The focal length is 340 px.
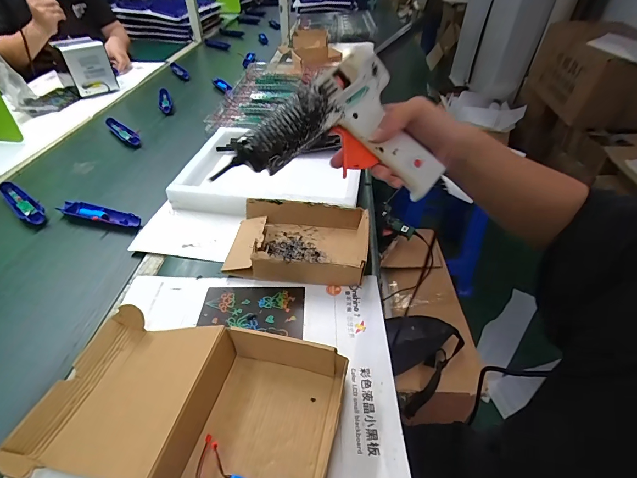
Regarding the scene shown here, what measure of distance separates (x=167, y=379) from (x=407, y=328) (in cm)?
62.8

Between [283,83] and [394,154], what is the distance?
2.740ft

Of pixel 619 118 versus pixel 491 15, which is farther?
pixel 491 15

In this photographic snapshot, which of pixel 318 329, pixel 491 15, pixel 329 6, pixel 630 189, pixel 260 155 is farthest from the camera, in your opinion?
pixel 329 6

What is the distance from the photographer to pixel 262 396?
0.385m

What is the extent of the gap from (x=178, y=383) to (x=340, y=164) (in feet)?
0.994

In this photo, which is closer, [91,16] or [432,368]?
[432,368]

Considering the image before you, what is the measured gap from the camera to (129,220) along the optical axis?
0.609m

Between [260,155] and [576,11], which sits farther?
[576,11]

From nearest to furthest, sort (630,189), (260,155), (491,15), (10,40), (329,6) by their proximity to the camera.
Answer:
(260,155) < (10,40) < (630,189) < (491,15) < (329,6)

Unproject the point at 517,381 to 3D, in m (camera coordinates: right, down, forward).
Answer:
(0.643, 0.460, 1.097)

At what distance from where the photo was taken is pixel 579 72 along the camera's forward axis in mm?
1287

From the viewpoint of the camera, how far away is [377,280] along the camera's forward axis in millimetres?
513

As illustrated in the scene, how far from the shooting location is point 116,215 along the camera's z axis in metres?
0.623

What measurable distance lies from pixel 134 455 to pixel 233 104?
0.841 metres

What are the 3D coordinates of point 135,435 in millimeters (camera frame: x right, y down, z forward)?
(-186, 199, 344)

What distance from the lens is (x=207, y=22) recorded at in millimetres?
1676

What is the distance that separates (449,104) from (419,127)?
71.69 inches

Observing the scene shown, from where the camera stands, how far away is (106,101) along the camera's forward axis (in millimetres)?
1030

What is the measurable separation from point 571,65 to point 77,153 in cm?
171.6

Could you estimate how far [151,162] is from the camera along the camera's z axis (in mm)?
830

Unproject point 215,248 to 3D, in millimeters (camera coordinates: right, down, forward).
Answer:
(-172, 15, 565)

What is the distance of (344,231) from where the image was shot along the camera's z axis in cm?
59.1
